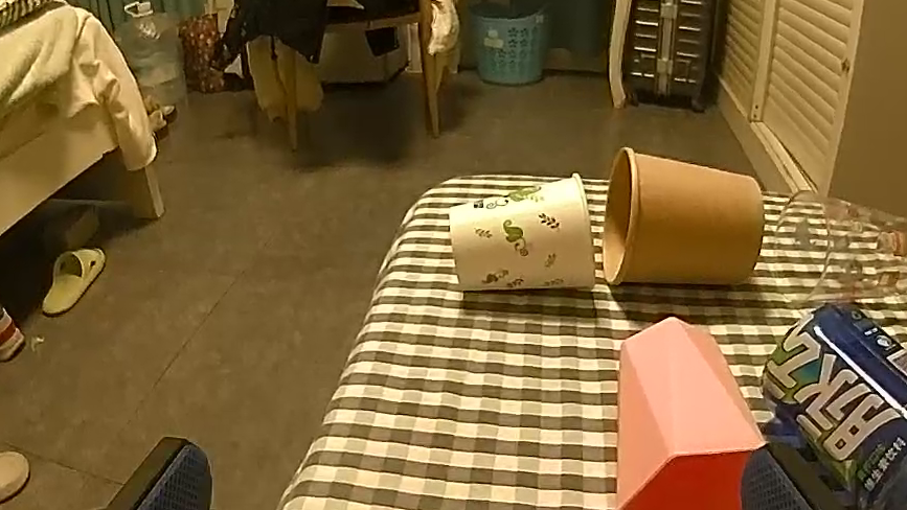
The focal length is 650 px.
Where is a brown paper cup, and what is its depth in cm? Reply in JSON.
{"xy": [676, 223], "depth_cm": 36.1}
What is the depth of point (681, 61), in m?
2.196
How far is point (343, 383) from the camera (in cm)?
33.2
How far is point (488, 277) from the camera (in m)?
0.380
